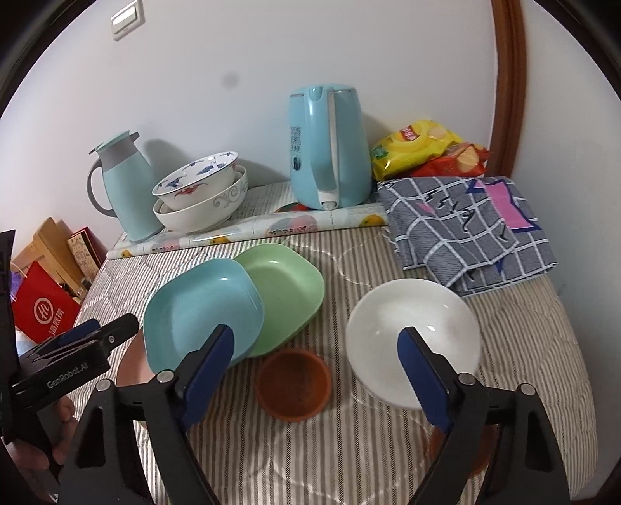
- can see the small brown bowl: YES.
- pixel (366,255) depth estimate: 0.326 meters.
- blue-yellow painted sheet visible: NO.
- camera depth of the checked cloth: 0.282 meters.
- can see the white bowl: YES.
